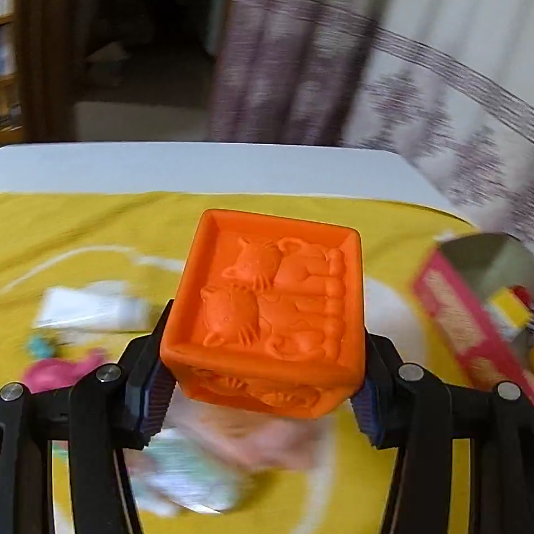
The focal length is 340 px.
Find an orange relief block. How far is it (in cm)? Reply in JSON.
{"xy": [272, 316], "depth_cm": 8.5}
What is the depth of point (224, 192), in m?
0.441
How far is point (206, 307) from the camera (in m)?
0.088
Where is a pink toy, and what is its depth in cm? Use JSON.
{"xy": [60, 375], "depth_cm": 16.3}
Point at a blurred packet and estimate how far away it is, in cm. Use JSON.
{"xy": [194, 478], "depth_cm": 15.0}
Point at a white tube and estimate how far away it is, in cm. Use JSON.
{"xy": [94, 310], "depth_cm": 24.3}
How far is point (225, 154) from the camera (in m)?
0.533
